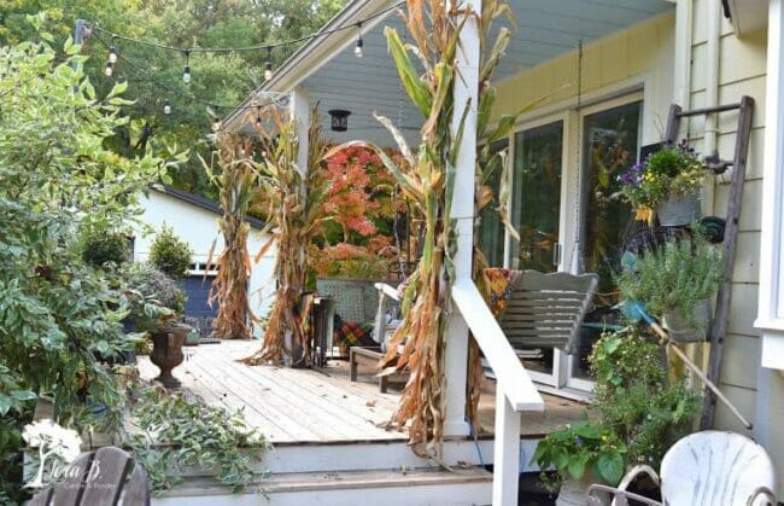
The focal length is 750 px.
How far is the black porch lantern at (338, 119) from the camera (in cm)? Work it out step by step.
Edges: (328, 113), (351, 113)
Physical size ≈ 25.0 cm
Apparent size = 351 − 328 = 23 px
Depth = focal length × physical size / apparent size = 750 × 25.0 / 23 = 815.2 cm
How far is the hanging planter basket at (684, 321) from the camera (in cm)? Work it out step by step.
Edges: (662, 319), (711, 319)
Physical size ≈ 23.8 cm
Apparent size = 711 − 662 = 49 px
Depth = focal length × physical size / apparent size = 750 × 23.8 / 49 = 364.3 cm
